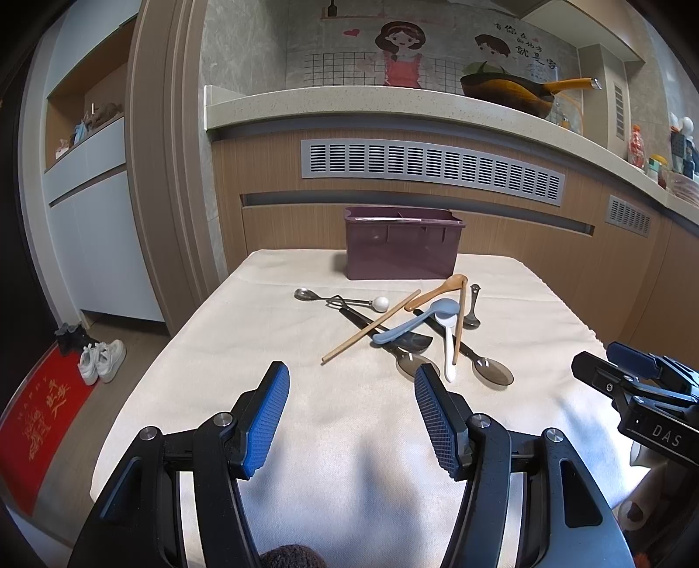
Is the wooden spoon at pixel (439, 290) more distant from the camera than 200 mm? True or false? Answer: true
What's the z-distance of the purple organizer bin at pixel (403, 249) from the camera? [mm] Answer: 403 mm, roughly.
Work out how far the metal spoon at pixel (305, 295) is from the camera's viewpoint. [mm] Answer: About 384 mm.
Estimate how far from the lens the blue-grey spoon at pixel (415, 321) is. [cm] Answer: Its depth is about 31.6 cm.
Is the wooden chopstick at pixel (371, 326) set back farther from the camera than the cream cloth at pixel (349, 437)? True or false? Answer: true
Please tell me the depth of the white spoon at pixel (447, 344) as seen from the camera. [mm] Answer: Looks like 289 mm.
